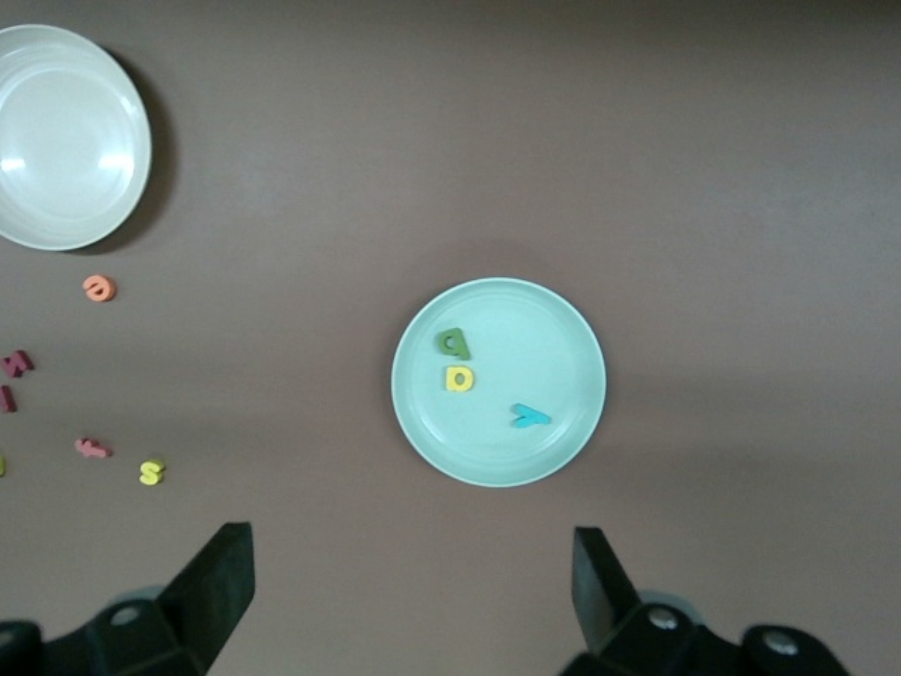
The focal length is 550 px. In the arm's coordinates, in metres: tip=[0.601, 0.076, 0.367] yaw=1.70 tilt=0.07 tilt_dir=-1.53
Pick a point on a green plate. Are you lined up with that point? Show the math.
Green plate: pixel (549, 330)
Where the gripper would land: (464, 361)
Error right in the image: about 0.079 m
Error up in the image: about 0.029 m
Image right, in the arm's axes = (cos(yaw), sin(yaw)) = (cos(1.70), sin(1.70)) = (-0.129, 0.992)
Image up, in the arm's axes = (-sin(yaw), cos(yaw)) = (-0.992, -0.129)
Move = error right * image right + error up * image up = 0.079 * (-0.129, 0.992) + 0.029 * (-0.992, -0.129) = (-0.039, 0.075) m
New position = tip + move = (0.601, 0.076) + (-0.039, 0.075) = (0.562, 0.151) m
Length of the move = sqrt((-0.039)^2 + 0.075^2) = 0.085 m
Lined up (within 0.02 m)? 0.085 >= 0.02, so no
